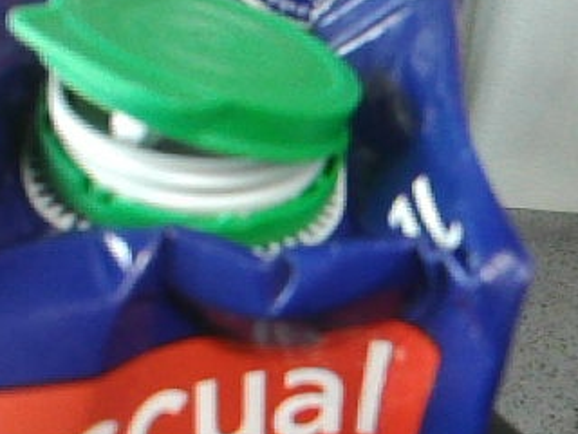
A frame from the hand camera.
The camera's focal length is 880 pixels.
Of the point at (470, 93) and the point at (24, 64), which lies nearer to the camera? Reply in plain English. the point at (24, 64)
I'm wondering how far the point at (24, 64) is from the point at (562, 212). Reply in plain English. roughly 19.3 inches
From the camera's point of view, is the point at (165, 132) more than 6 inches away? no
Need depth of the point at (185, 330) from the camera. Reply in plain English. It's 2.6 inches away.
